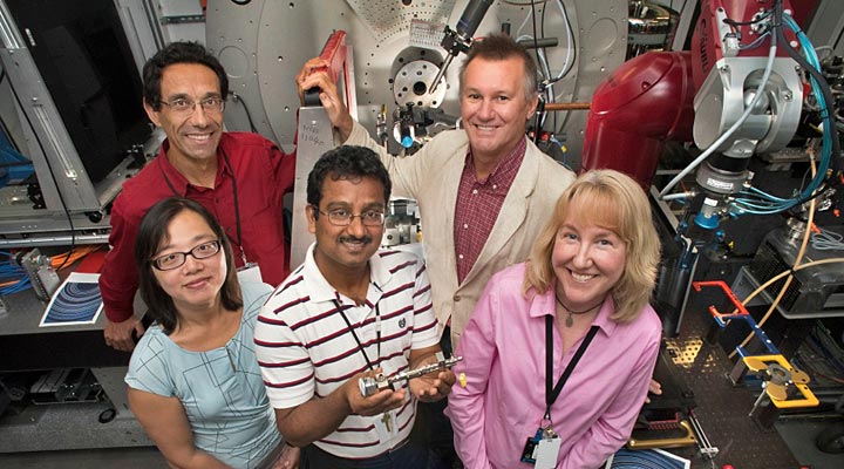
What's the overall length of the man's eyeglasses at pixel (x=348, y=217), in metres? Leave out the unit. 0.13
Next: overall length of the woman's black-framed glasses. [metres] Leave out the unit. 0.14
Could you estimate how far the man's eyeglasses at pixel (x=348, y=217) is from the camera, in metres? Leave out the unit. 1.03
